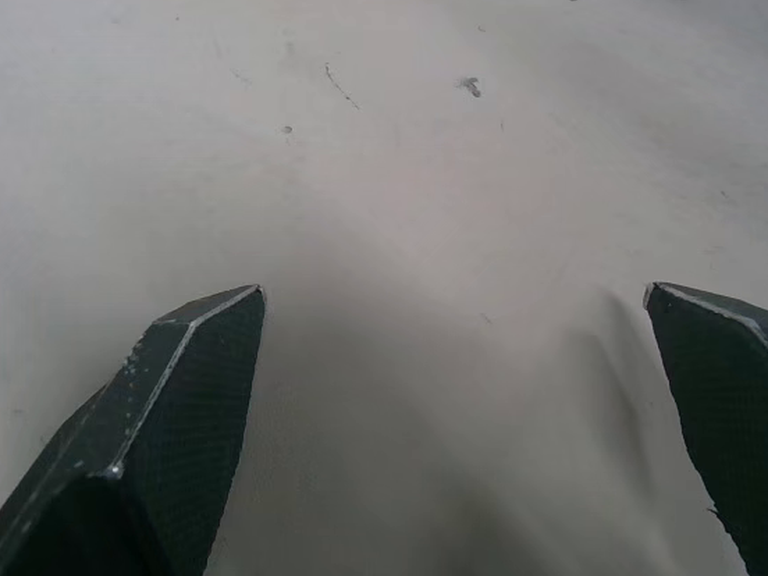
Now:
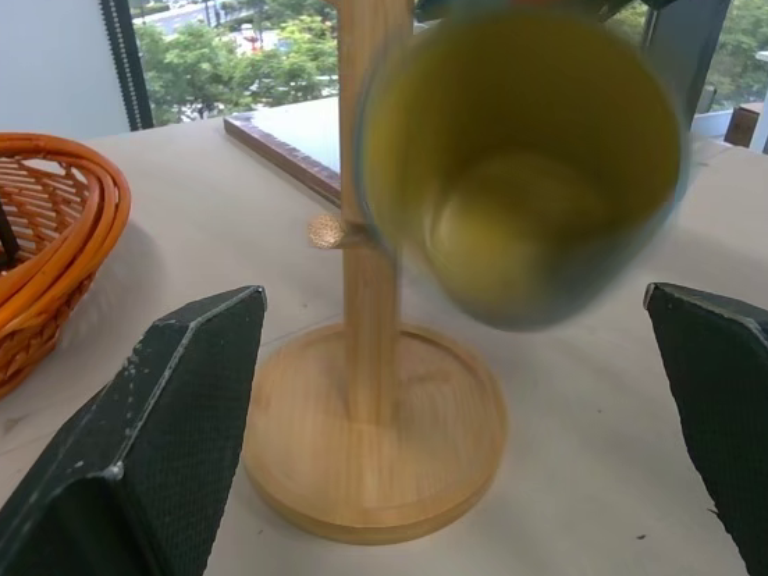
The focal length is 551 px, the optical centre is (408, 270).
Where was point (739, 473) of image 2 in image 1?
on the gripper
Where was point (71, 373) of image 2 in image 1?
out of view
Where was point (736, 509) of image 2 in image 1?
on the gripper
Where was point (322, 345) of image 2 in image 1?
out of view
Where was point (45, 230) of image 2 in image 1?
out of view
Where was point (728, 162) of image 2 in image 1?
out of view
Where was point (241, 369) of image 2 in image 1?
on the gripper
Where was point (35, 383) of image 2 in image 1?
out of view
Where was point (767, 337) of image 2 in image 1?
on the gripper
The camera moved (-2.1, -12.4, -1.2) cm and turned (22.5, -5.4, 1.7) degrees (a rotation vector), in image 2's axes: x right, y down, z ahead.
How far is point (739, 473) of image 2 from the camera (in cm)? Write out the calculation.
Same point in image 1: it moves with the camera, so can't triangulate
Depth by eye: about 7.4 cm
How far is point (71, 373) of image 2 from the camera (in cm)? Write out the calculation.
Same point in image 1: out of view, so can't triangulate
Depth by eye: about 26.1 cm
